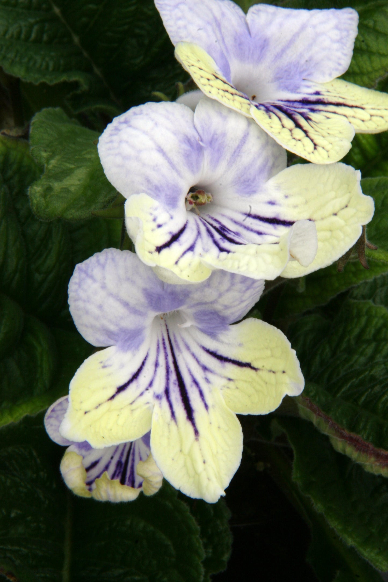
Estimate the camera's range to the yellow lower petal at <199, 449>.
~6.1 inches
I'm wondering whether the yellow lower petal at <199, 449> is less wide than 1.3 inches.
yes
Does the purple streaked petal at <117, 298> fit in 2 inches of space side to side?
yes
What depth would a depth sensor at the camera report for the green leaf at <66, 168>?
~6.4 inches
